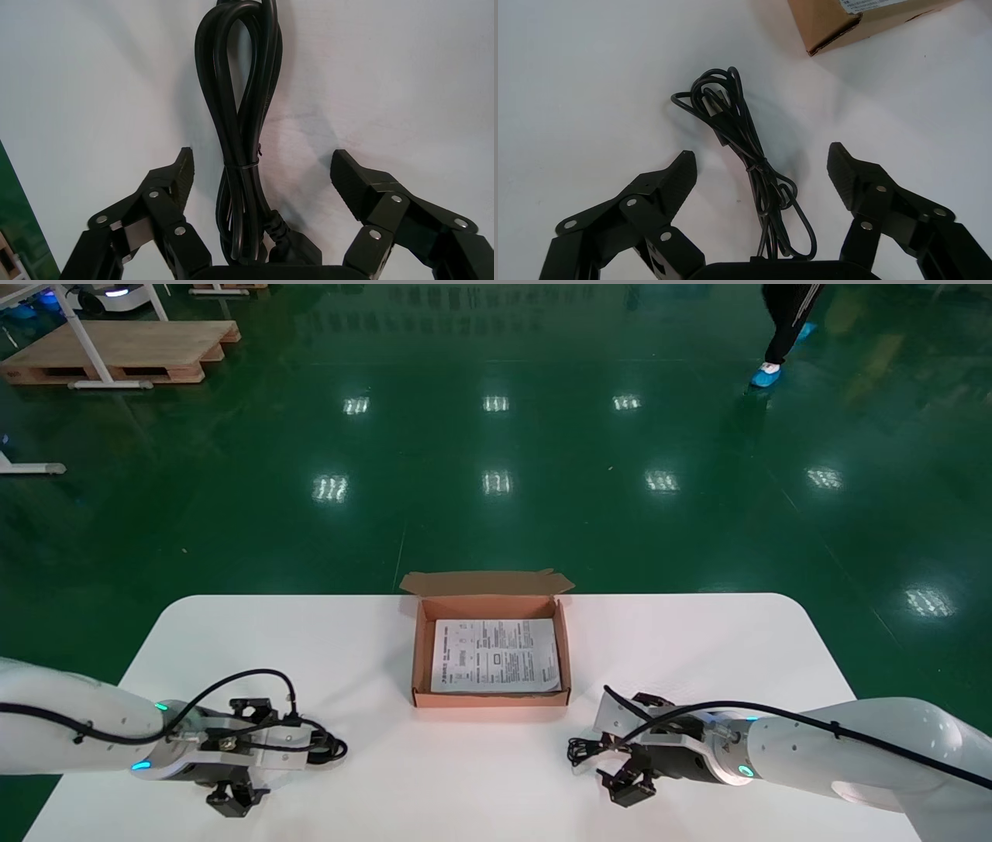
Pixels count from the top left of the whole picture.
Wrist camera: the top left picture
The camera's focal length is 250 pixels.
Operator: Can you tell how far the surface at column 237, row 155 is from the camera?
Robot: 0.143 metres
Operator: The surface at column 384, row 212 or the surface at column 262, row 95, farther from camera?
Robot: The surface at column 262, row 95
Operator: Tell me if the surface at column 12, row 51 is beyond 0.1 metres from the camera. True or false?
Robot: True
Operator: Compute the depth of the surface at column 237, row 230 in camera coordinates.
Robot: 0.160 metres
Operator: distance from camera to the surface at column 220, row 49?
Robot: 0.125 metres
